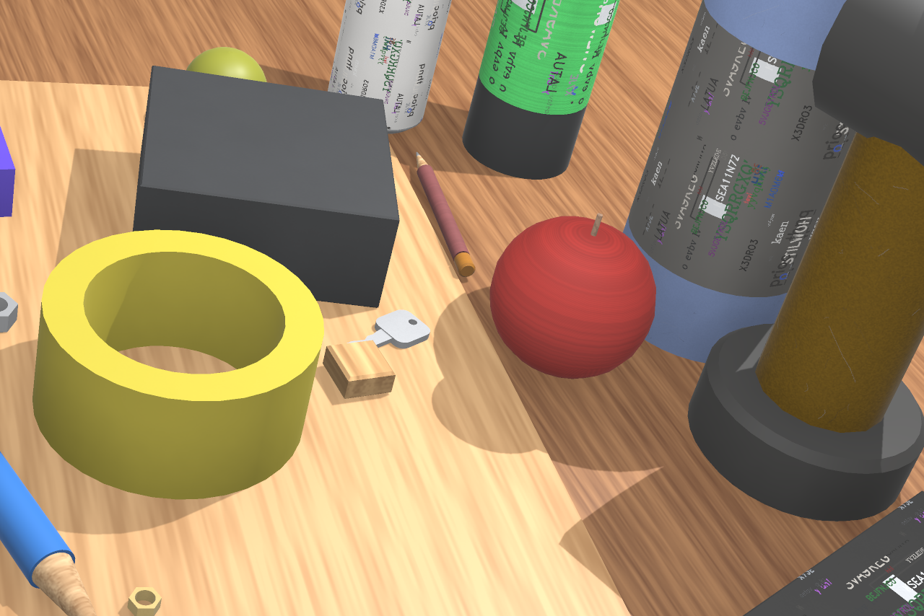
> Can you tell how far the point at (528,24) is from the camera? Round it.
79 cm
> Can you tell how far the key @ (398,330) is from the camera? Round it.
70 cm
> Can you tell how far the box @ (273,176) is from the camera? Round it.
69 cm
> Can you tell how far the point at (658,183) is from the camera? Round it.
72 cm
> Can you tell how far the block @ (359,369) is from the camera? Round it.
66 cm
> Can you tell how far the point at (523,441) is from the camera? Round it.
66 cm
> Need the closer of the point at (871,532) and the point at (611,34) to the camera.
the point at (871,532)
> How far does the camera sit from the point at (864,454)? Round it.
65 cm
